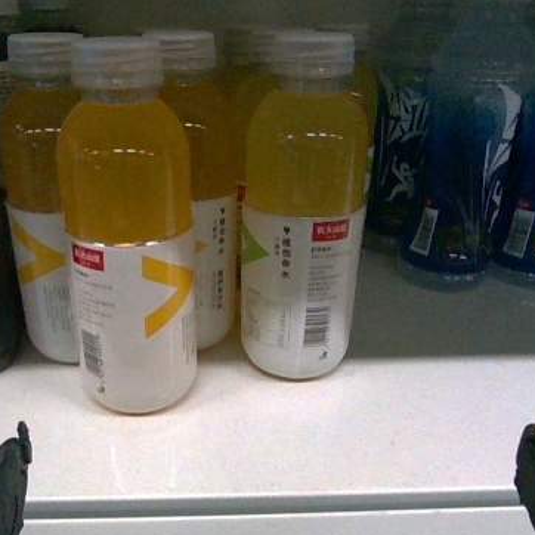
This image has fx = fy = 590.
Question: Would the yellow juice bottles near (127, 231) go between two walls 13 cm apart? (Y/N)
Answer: Y

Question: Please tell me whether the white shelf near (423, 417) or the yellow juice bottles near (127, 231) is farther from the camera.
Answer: The white shelf is farther.

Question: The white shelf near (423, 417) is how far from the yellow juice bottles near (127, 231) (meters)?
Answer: approx 0.19 m

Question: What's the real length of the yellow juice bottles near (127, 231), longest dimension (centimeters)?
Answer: Probably 18 cm.

